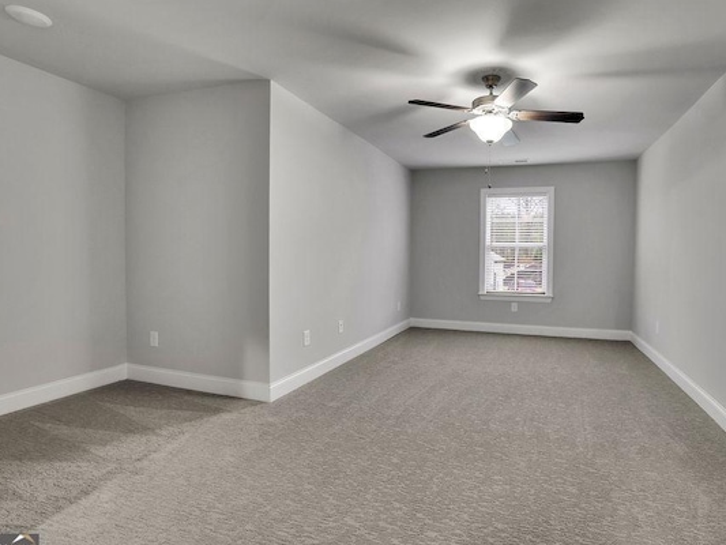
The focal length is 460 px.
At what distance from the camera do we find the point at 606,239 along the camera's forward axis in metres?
6.07

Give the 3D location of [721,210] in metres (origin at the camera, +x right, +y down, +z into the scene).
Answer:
(2.47, -0.43, 3.06)

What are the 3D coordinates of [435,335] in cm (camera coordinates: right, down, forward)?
(100, 87, 629)

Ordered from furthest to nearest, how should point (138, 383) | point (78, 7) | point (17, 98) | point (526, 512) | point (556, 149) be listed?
point (556, 149), point (138, 383), point (17, 98), point (78, 7), point (526, 512)

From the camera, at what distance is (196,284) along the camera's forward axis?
3.79 meters

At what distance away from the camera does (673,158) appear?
4227 millimetres

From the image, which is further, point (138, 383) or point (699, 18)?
point (138, 383)

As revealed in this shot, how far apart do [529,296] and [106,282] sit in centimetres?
513

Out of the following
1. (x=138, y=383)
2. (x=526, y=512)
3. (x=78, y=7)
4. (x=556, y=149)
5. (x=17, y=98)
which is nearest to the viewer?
(x=526, y=512)

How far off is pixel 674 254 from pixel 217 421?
4.13 metres

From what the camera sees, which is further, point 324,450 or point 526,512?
point 324,450

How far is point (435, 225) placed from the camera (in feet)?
22.7

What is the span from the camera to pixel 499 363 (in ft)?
15.7

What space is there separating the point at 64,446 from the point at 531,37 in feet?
11.7

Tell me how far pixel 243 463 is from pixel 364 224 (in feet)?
10.6

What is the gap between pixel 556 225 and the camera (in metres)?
6.31

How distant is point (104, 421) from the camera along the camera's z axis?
10.2ft

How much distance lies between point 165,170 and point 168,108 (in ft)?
1.65

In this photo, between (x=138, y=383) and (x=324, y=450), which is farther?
(x=138, y=383)

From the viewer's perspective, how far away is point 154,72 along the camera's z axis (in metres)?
3.37

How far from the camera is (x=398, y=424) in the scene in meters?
3.07

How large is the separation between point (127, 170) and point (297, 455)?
9.47 feet

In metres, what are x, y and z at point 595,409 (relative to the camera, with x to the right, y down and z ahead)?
(1.72, 1.01, 3.32)
